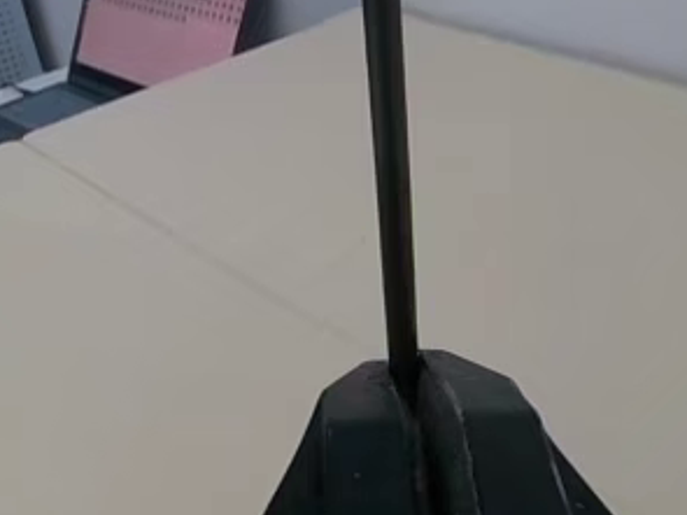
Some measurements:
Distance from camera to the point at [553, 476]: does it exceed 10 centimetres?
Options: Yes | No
No
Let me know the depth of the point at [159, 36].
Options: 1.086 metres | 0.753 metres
1.086 metres
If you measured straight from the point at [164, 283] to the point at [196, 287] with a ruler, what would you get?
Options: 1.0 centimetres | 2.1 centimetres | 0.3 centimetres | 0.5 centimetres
2.1 centimetres
